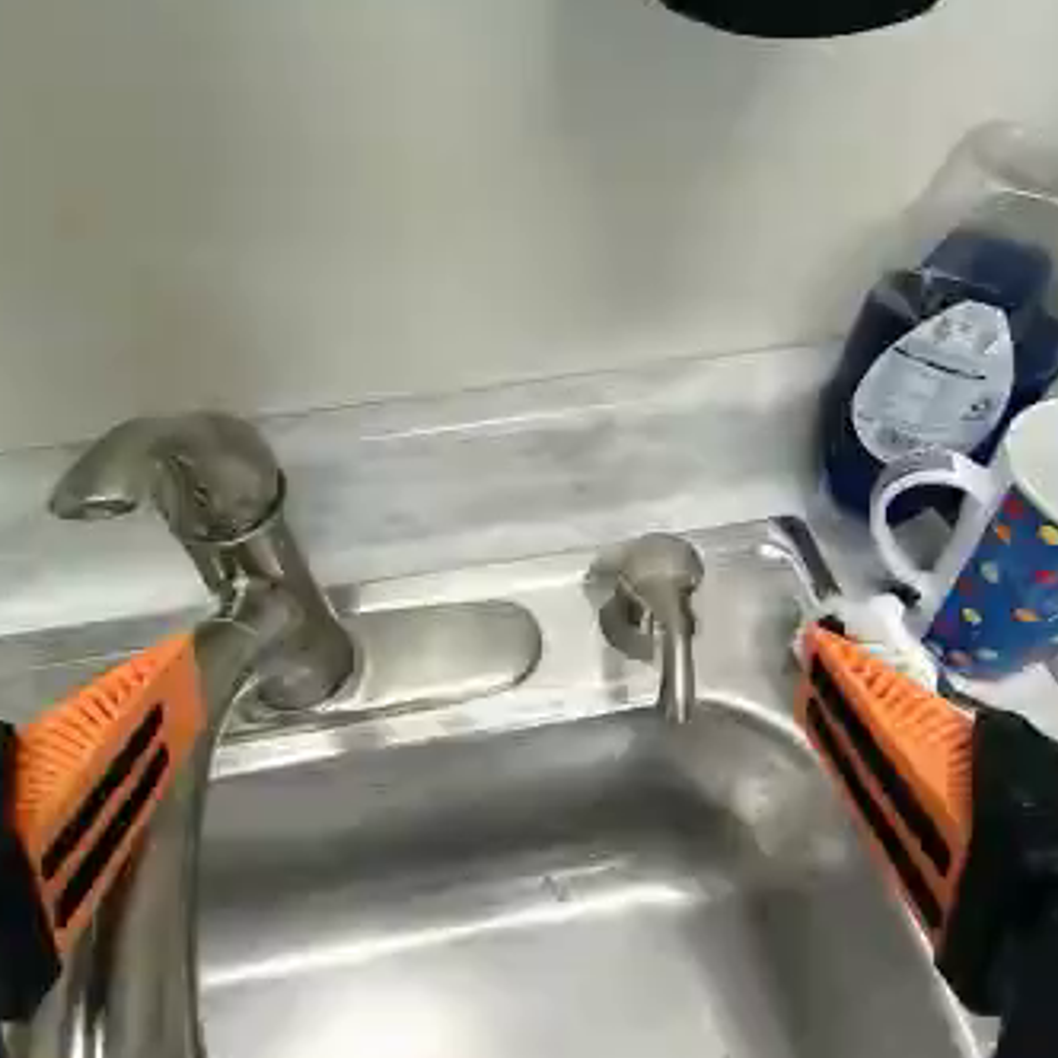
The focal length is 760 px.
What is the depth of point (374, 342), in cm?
39.0
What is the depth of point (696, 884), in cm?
50.9
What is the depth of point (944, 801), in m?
0.123
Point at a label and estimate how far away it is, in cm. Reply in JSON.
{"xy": [932, 393], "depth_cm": 37.0}
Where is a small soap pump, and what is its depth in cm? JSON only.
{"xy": [983, 301], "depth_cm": 33.0}
